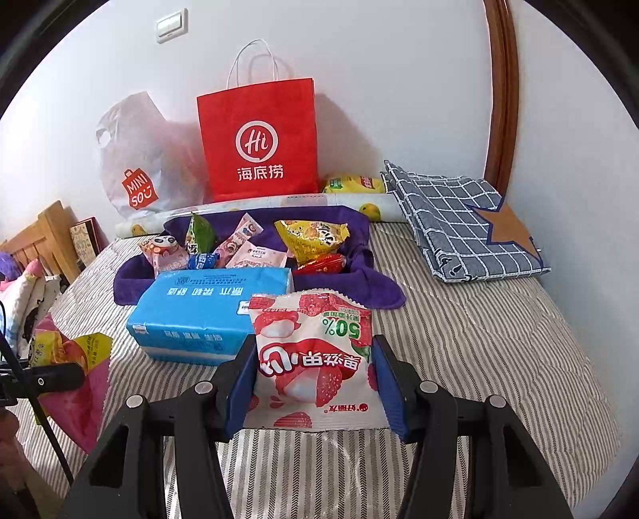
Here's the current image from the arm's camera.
**Question:** I'm trying to figure out how much farther back the purple towel nest at pixel (371, 280) is than the strawberry gummy pack at pixel (315, 355). Any idea in inches? Number only.
**Answer:** 6.2

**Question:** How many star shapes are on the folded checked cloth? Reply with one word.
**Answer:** One

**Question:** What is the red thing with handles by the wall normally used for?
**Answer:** Carrying shopping or gifts

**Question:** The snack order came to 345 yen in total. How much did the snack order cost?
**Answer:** The snack order cost 345 yen.

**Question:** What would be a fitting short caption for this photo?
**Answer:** Gripper holding a snack pack over a bed

